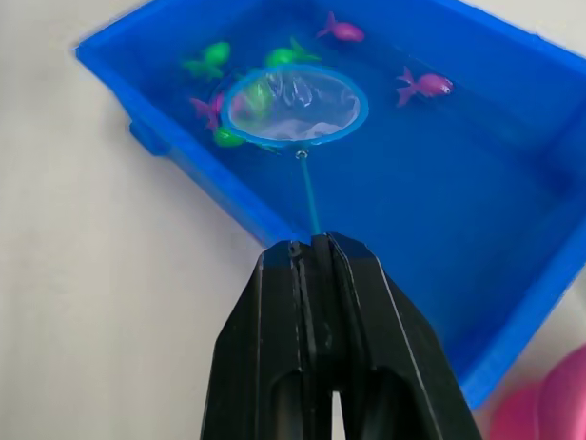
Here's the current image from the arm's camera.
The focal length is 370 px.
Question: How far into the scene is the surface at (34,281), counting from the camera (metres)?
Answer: 0.253 metres or so.

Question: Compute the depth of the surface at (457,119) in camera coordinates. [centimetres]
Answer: It's roughly 25.7 centimetres from the lens.

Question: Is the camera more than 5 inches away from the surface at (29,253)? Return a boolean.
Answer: True

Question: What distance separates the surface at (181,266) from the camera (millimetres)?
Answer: 246 millimetres or so.

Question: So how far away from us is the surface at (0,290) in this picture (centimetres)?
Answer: The camera is 25.0 centimetres from the surface at (0,290).

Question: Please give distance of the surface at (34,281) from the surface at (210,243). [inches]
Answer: Roughly 4.9 inches.

